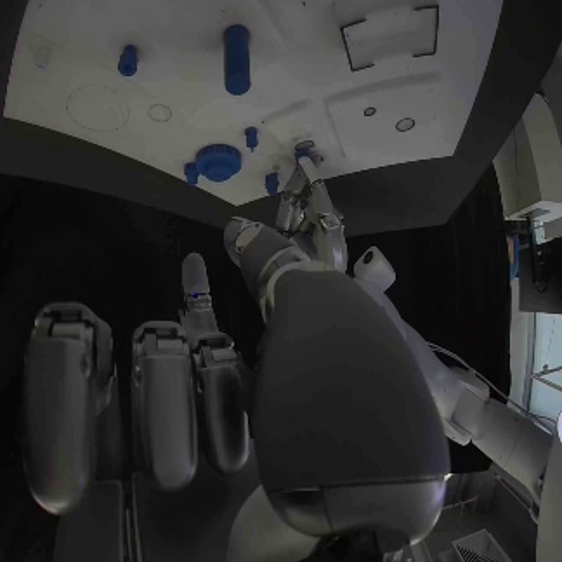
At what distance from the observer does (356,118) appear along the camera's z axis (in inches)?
9.13

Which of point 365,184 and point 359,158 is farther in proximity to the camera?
point 365,184

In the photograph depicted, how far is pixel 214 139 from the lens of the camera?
0.254m

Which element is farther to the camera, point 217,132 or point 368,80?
point 217,132

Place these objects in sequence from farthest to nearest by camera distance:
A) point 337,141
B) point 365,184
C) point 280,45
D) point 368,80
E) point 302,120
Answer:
point 365,184, point 337,141, point 302,120, point 368,80, point 280,45

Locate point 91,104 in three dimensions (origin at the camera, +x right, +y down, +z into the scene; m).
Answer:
(-0.169, -0.138, 0.150)

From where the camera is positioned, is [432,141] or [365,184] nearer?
[432,141]

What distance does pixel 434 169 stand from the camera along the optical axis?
0.346 metres

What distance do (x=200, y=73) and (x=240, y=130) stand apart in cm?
9.8

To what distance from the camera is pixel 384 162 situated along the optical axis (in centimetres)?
32.8

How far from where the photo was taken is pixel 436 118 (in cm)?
21.8

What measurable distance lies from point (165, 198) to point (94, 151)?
0.176 m

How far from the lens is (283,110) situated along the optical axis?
0.729 feet

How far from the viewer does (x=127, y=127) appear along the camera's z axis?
196 mm

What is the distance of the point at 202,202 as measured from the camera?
1.424 feet

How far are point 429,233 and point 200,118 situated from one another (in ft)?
5.369

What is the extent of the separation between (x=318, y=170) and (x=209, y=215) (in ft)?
0.900

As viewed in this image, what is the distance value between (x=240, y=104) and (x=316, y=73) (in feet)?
0.255

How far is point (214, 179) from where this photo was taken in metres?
0.304

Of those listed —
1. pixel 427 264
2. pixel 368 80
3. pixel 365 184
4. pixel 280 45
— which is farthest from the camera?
pixel 427 264

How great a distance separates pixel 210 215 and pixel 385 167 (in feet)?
1.211

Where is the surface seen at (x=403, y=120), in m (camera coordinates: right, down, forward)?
(0.139, -0.144, 0.226)

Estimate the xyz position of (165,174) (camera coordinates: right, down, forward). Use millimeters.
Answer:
(-169, -132, 312)
